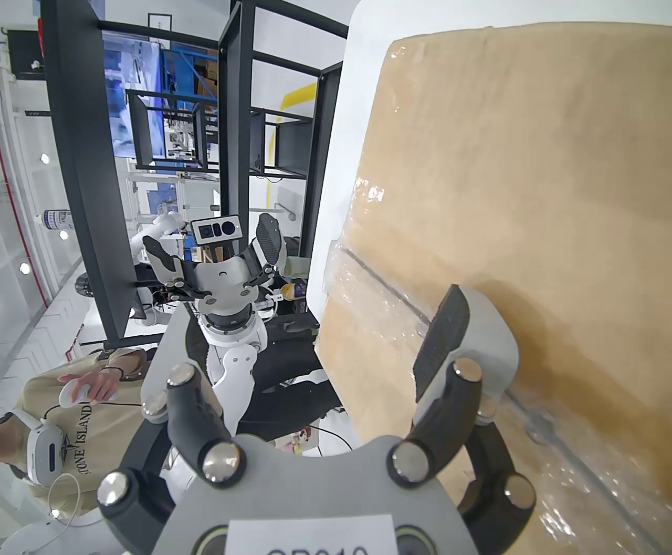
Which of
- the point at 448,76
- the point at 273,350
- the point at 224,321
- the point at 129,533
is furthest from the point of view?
the point at 273,350

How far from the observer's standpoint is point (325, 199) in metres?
0.544

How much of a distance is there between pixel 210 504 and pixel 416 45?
7.06 inches

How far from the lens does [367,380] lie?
0.182 metres

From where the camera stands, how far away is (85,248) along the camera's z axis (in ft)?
1.588

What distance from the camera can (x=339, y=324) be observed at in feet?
0.683

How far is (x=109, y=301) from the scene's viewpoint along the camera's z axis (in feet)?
1.818

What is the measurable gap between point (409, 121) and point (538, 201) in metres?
0.072

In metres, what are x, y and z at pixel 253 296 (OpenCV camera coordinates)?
(-0.093, 0.024, 0.317)

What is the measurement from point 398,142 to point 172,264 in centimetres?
23.1

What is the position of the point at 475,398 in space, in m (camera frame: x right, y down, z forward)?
(0.040, 0.032, 0.067)

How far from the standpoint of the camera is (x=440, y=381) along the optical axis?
72mm

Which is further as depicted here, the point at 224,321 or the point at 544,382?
the point at 224,321

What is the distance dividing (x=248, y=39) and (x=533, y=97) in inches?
23.06

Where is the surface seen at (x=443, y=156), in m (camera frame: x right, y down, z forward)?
(0.049, -0.052, 0.106)

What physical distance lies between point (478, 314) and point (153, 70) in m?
3.028

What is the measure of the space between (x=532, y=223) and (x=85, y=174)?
2.293 feet

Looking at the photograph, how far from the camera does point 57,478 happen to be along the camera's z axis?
23.31 inches

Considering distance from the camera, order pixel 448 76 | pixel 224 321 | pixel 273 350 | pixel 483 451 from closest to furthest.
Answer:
pixel 483 451, pixel 448 76, pixel 224 321, pixel 273 350

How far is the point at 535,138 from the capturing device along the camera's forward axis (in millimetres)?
78

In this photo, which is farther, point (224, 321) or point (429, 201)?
point (224, 321)

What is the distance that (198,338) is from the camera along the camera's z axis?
0.100 meters

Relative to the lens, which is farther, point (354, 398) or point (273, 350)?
point (273, 350)
